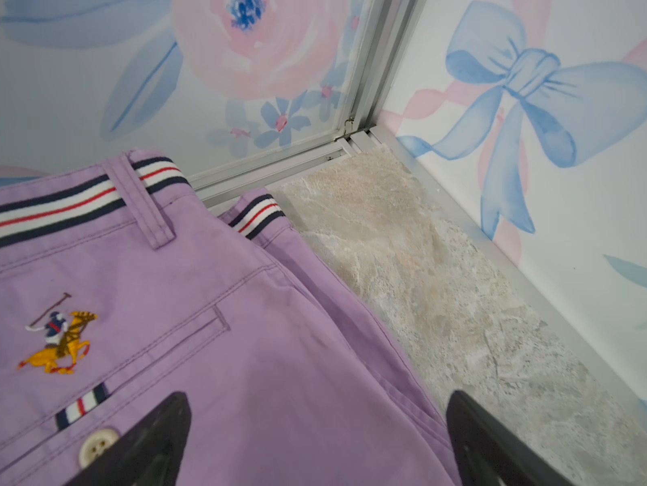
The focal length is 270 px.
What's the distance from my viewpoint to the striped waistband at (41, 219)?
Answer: approx. 134 millimetres
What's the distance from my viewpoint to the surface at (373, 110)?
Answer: approx. 317 millimetres
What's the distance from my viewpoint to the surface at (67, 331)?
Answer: approx. 129 millimetres
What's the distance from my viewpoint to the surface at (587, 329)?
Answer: approx. 231 millimetres
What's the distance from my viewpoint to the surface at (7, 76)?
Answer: approx. 148 millimetres
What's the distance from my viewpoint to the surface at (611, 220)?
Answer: approx. 196 millimetres
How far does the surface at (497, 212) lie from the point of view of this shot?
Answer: approx. 258 millimetres
